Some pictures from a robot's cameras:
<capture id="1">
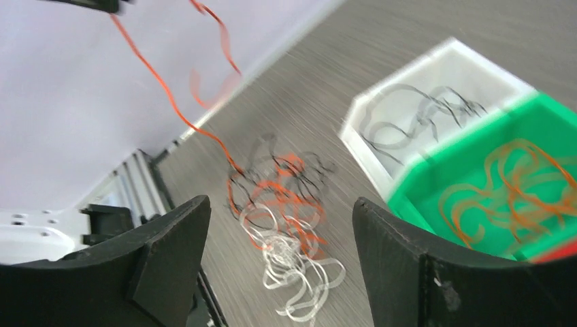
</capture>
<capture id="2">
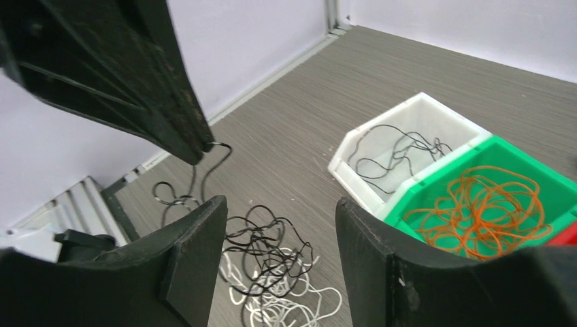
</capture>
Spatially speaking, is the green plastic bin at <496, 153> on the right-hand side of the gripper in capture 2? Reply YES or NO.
YES.
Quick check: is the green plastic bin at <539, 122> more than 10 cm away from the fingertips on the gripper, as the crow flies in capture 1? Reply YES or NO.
YES.
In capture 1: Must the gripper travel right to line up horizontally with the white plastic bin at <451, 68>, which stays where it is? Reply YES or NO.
YES.
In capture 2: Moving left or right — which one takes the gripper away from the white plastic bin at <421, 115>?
Left.
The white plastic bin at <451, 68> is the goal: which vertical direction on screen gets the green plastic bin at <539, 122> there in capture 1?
Up.
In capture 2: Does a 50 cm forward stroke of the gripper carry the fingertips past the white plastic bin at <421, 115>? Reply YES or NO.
YES.
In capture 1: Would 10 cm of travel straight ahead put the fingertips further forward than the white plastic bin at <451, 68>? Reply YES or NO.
NO.
